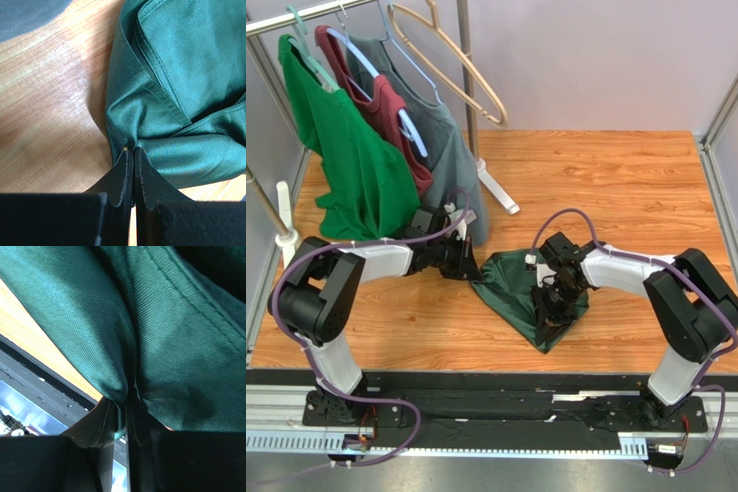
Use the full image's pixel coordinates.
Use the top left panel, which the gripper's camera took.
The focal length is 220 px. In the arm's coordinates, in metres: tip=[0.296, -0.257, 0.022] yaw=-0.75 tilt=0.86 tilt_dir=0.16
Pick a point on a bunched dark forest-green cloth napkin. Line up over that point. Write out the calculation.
Bunched dark forest-green cloth napkin: pixel (201, 71)
Where the gripper would land: (124, 147)
Error right in the picture ≈ 0.077 m
Error up in the picture ≈ 0.054 m
Picture right, in the arm's axes = (cos(yaw), sin(yaw)) = (cos(-0.75), sin(-0.75)) = (0.732, -0.682)
Picture up, in the arm's axes = (-sin(yaw), cos(yaw)) = (0.682, 0.732)
Move = error right × picture right + error up × picture up = 0.077 × (0.732, -0.682) + 0.054 × (0.682, 0.732) = (0.093, -0.013) m
New position = tip + move = (0.296, -0.257) + (0.093, -0.013) = (0.389, -0.270) m
Length of the move = √(0.093² + (-0.013)²) = 0.094 m
Lined up to begin with (within 0.02 m)? 0.094 ≥ 0.02, so no
